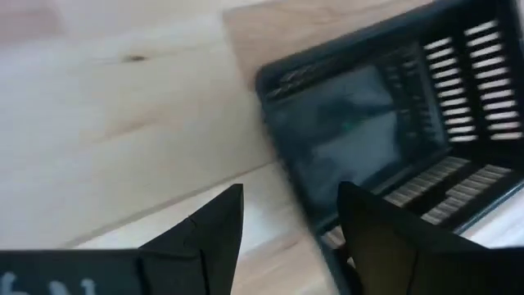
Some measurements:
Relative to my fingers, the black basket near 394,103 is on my right.
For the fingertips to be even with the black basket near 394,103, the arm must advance 0.10 metres.
